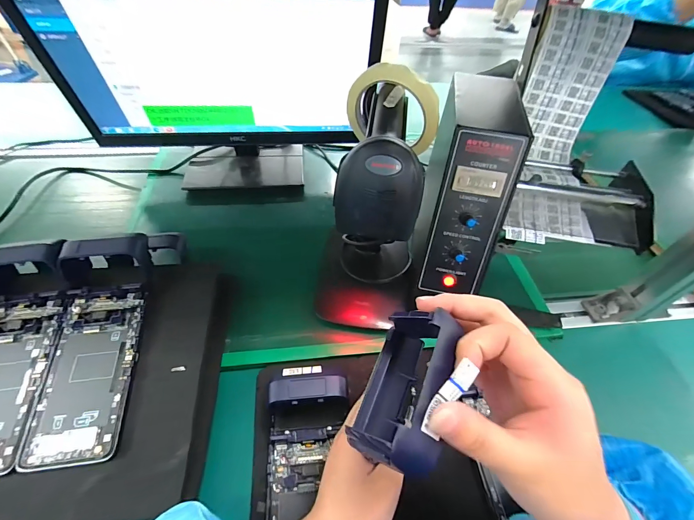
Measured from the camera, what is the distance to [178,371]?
0.33m

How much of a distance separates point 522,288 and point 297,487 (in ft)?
1.27

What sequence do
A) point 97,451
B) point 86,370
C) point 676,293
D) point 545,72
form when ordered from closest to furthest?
point 97,451 < point 86,370 < point 545,72 < point 676,293

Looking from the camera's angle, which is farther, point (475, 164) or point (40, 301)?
point (40, 301)

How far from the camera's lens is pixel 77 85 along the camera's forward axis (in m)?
0.44

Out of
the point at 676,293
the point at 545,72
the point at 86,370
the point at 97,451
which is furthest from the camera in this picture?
the point at 676,293

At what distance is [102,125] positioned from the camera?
0.49 metres

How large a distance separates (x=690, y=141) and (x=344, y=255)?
105.7 centimetres

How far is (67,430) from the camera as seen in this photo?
0.946ft

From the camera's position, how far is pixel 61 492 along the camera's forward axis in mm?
270

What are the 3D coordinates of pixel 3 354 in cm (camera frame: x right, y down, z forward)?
(-34.0, 9.4, 31.9)

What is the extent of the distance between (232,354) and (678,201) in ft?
4.20

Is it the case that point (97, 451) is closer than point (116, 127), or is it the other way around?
point (97, 451)

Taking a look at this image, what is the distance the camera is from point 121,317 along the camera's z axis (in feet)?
1.12

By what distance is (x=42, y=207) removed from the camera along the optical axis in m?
0.57

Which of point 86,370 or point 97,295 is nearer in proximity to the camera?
point 86,370

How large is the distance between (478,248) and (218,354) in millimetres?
313

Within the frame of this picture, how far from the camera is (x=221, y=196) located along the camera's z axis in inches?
23.92

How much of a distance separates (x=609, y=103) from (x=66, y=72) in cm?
145.7

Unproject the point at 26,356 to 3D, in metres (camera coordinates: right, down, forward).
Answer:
(-0.318, 0.096, 0.320)

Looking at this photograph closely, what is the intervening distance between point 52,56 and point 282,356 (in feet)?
1.56

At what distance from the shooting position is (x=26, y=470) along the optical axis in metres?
0.27

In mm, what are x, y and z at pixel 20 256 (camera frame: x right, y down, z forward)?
(-343, -3, 340)
